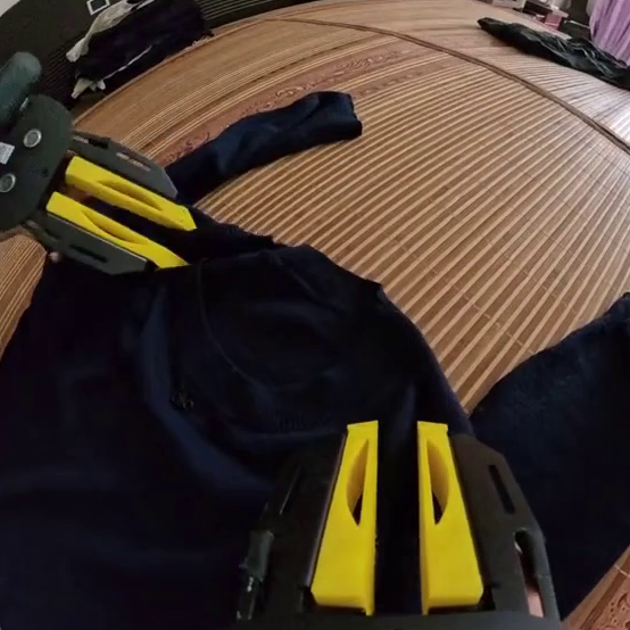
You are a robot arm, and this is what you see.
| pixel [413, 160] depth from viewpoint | 35.6 cm |
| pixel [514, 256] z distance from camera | 27.0 cm |
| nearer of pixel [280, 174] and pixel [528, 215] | pixel [528, 215] |
